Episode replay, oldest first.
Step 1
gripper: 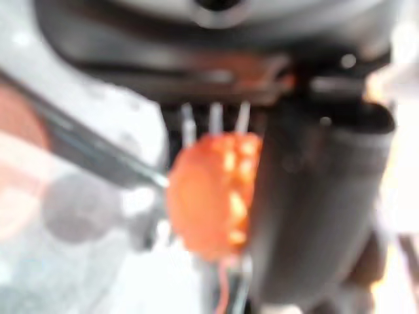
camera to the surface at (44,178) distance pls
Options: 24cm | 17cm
24cm
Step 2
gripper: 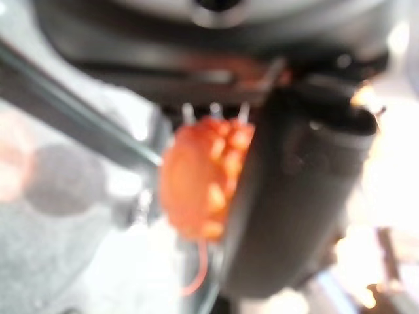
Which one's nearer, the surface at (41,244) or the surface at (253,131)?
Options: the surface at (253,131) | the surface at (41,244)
the surface at (253,131)
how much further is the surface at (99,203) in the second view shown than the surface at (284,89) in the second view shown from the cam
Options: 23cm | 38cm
23cm
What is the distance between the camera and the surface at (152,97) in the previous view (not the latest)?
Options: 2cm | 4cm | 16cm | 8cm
8cm
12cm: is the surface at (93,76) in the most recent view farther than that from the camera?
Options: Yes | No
No
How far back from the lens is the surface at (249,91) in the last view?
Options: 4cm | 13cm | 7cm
7cm
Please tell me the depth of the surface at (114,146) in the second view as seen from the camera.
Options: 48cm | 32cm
32cm
